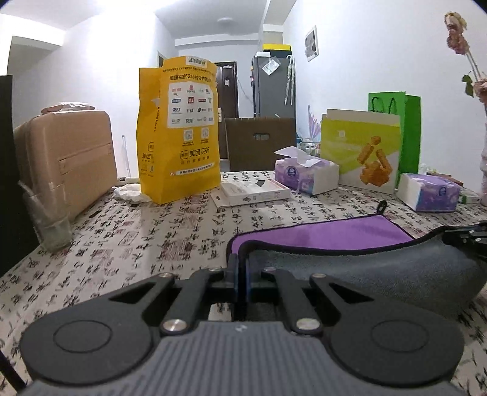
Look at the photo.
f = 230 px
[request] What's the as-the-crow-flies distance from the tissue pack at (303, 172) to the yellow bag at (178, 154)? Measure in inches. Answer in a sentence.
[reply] Taking depth into account, the tissue pack at (303, 172) and the yellow bag at (178, 154) are 10.4 in apart.
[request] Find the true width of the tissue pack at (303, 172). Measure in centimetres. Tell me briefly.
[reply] Measured across, the tissue pack at (303, 172) comes to 8.4 cm.
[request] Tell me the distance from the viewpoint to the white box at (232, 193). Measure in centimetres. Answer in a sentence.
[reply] The camera sees the white box at (232, 193) at a depth of 44.4 cm.
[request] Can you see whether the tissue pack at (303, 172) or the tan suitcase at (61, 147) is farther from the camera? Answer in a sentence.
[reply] Ranking the tissue pack at (303, 172) and the tan suitcase at (61, 147) by depth, the farther comes out as the tissue pack.
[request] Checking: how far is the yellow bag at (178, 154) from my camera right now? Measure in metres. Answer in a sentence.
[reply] Relative to the camera, the yellow bag at (178, 154) sits at a depth of 0.431 m.
